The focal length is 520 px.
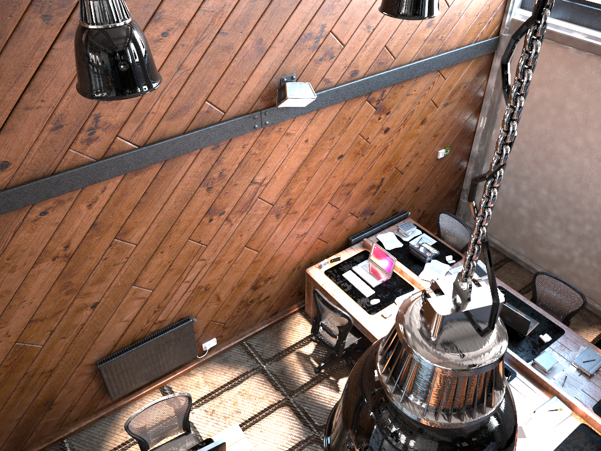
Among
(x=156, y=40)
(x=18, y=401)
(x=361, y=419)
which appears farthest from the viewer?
(x=18, y=401)

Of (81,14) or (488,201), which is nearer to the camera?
(488,201)

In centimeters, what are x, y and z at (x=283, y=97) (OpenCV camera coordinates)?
(-15, -112, 455)

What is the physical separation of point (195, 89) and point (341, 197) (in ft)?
7.88

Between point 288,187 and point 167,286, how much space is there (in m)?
1.58

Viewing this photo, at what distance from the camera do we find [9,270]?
4031 millimetres

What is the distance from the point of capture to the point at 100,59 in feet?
8.33

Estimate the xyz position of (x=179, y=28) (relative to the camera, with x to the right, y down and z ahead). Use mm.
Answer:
(-896, -1456, 3848)

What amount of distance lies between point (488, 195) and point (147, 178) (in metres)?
3.91

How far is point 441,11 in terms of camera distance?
5442 millimetres

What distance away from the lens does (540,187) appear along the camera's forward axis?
6669mm

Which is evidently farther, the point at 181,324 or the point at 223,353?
the point at 223,353

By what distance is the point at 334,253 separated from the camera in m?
6.55

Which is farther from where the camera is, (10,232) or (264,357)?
(264,357)

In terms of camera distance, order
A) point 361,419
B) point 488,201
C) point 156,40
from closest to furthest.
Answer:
point 488,201, point 361,419, point 156,40

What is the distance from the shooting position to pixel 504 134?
71cm

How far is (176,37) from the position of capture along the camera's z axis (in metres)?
3.87

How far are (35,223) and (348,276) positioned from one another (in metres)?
3.37

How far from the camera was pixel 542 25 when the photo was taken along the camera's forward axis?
0.62 meters

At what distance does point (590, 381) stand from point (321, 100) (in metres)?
3.73

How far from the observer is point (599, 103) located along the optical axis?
567cm

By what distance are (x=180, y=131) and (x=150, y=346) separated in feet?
7.54

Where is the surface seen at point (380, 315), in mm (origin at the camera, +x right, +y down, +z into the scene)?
(864, 972, 5613)
